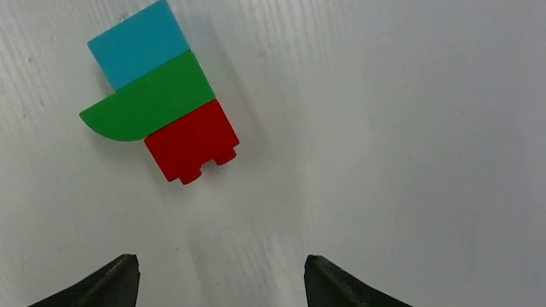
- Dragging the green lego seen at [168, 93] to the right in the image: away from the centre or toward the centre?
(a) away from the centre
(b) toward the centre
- (b)
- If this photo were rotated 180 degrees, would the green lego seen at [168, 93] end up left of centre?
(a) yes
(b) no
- (b)
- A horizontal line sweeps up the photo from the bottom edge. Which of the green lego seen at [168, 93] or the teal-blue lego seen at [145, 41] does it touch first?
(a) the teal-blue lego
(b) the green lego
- (b)
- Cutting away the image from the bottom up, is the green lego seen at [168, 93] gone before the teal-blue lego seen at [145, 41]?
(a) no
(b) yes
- (b)
